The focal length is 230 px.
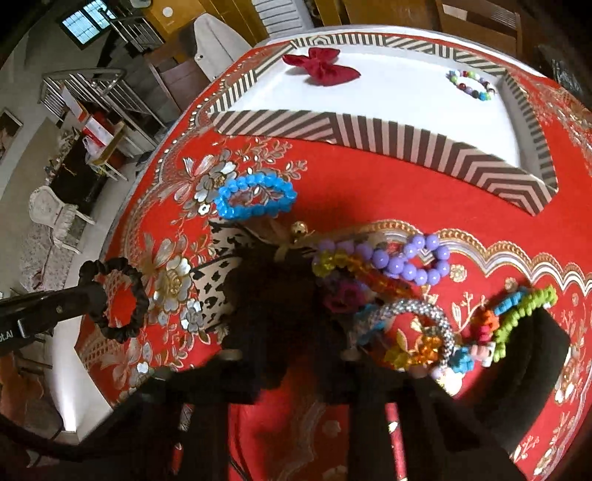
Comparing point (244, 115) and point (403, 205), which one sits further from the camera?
point (244, 115)

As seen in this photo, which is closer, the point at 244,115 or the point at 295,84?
the point at 244,115

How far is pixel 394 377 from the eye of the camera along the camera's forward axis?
0.063 m

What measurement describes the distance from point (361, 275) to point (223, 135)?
0.739 ft

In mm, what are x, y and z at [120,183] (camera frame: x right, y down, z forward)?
(-1956, -820, 2063)

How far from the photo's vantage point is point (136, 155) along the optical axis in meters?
2.191

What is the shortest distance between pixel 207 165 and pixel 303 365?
0.692 ft

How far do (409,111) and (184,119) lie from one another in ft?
1.094

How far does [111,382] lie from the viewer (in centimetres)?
16.6

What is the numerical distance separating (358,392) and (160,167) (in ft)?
1.074

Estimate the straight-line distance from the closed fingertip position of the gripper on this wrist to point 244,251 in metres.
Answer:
0.047

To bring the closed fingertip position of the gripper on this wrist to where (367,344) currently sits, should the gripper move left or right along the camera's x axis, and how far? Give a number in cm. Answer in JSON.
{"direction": "right", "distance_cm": 4.4}

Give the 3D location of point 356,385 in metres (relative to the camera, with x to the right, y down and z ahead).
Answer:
(0.023, 0.044, 0.063)

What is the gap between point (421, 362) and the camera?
0.097 m

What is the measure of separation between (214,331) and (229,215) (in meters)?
0.086

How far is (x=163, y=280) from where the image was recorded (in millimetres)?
182

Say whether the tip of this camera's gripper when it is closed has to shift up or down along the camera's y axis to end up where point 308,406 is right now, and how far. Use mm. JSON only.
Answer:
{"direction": "down", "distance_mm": 53}

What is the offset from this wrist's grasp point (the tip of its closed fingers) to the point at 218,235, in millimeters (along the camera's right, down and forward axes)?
(-48, -49, 24)

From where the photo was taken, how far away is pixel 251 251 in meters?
0.136

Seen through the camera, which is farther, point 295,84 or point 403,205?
point 295,84

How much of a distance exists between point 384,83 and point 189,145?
25.4 cm

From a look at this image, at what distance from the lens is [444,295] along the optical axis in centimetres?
10.7

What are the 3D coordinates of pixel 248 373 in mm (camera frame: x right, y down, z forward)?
(-13, 43, 71)

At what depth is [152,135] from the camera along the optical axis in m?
1.765

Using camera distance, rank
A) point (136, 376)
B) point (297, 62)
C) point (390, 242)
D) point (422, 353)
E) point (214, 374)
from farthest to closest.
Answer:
point (297, 62) > point (136, 376) > point (390, 242) > point (422, 353) > point (214, 374)

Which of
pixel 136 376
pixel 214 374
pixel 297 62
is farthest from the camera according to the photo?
pixel 297 62

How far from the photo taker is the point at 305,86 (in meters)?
0.222
